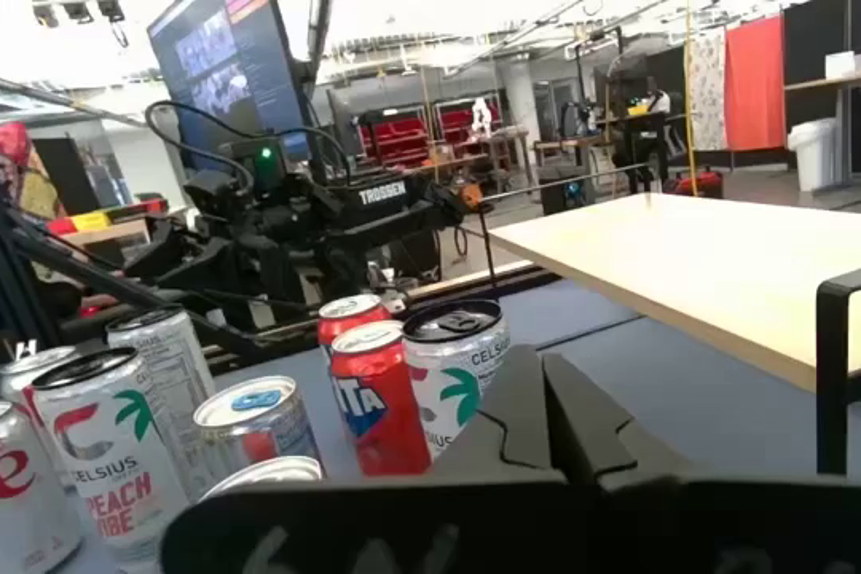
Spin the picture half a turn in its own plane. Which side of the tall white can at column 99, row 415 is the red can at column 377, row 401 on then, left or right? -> left
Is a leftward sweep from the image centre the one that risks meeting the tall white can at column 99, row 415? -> yes
